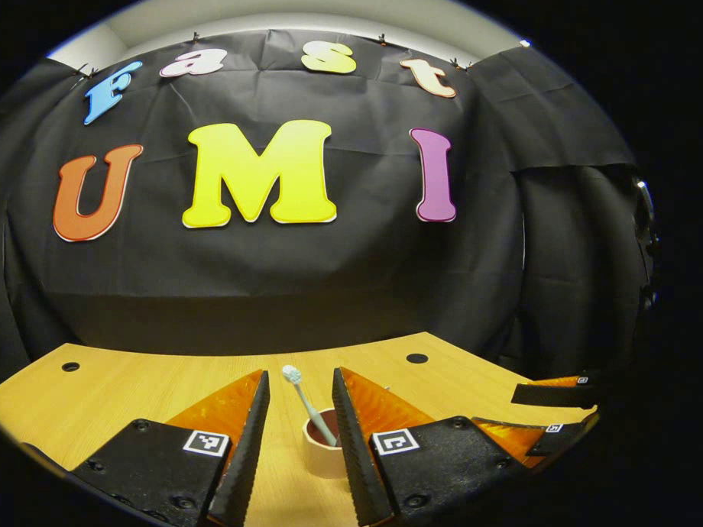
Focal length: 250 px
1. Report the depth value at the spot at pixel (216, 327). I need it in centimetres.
45.0 centimetres
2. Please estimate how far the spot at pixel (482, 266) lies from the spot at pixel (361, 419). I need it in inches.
26.9 inches
